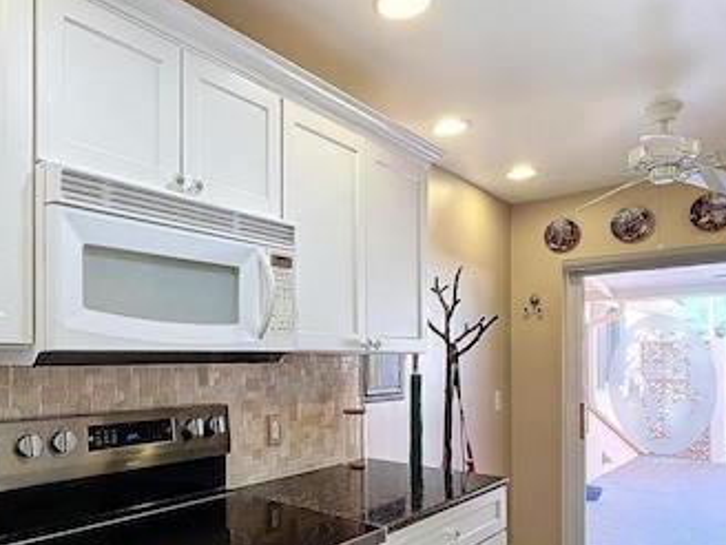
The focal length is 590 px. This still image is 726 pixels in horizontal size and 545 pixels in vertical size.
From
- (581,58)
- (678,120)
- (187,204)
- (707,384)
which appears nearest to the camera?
(187,204)

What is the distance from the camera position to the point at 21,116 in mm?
1259

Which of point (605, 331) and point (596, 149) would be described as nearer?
point (596, 149)

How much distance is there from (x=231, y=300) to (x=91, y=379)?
503 mm

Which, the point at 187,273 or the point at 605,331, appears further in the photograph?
the point at 605,331

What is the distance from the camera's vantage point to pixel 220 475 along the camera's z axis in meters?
2.00

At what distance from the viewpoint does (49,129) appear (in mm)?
1310

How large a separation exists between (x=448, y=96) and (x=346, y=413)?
145 centimetres

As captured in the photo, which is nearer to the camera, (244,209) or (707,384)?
(244,209)

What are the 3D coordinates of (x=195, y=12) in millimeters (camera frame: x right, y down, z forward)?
(-472, -698, 1653)

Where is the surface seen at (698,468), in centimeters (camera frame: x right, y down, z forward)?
(205, 126, 395)

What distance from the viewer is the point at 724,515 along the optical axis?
384 centimetres

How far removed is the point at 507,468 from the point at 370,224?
2.72 metres

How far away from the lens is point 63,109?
1347 mm

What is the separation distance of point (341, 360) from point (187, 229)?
1.36 meters

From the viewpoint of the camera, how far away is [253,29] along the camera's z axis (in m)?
2.14

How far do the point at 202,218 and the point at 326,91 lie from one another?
76cm

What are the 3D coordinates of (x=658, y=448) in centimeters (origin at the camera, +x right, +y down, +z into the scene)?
(188, 118, 409)

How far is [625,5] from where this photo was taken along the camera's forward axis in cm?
217

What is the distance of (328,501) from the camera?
1.98 meters

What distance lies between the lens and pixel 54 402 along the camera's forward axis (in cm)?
155

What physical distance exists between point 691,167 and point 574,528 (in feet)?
8.32

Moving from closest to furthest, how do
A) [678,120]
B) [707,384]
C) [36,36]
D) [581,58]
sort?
[36,36]
[581,58]
[678,120]
[707,384]
